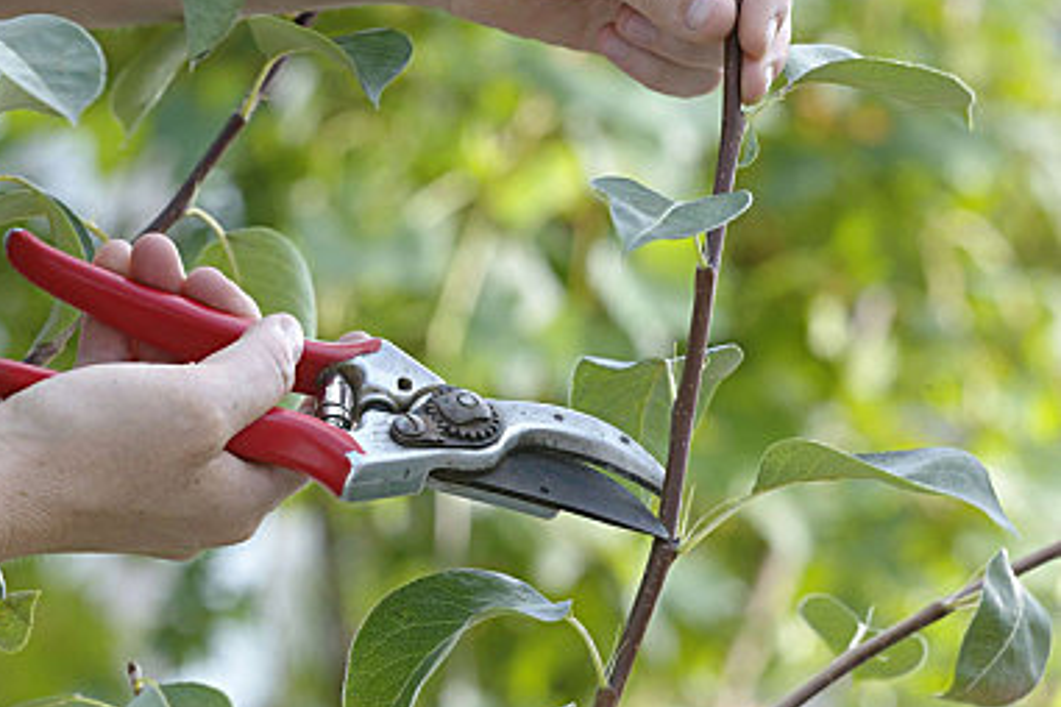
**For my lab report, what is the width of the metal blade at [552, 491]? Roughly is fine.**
19 millimeters

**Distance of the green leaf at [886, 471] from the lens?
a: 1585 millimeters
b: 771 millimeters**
b: 771 millimeters

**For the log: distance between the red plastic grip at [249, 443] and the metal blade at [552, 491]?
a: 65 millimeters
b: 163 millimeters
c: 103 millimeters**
c: 103 millimeters

